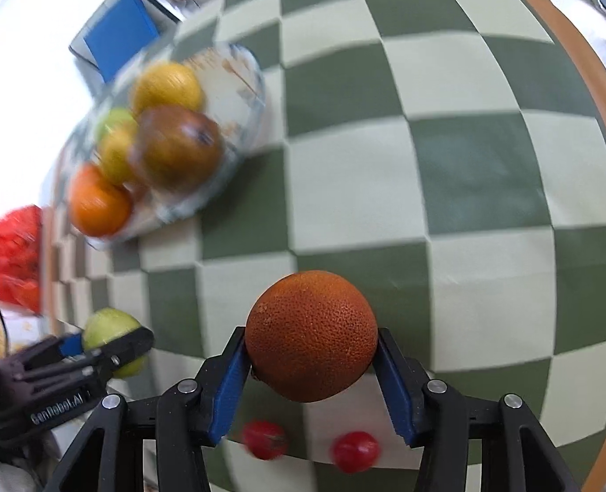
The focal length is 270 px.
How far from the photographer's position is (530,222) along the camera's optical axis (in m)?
0.109

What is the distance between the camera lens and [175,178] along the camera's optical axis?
0.493 ft

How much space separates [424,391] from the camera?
2.68 inches

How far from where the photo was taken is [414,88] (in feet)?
0.457

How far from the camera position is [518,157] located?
0.369 feet

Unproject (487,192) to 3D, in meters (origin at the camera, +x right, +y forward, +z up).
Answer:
(0.099, 0.120, 0.031)

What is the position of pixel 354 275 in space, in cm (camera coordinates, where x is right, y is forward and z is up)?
(2.8, 14.8, -1.6)

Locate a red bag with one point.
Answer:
[16, 255]

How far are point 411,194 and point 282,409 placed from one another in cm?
15.8

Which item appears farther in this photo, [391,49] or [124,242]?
[124,242]

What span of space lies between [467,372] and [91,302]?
1.342 feet

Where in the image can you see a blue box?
(121,37)

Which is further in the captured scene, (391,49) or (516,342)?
(391,49)

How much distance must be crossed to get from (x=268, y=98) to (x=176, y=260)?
145 millimetres

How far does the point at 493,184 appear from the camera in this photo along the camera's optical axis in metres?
0.119

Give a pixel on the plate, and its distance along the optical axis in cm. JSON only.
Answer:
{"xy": [249, 97], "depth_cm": 16.7}

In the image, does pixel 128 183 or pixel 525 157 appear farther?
pixel 128 183

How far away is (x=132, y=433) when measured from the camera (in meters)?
0.056

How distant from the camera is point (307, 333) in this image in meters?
0.092

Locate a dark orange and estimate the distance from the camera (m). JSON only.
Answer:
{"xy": [311, 334], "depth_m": 0.091}

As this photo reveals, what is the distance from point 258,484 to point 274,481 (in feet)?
0.066
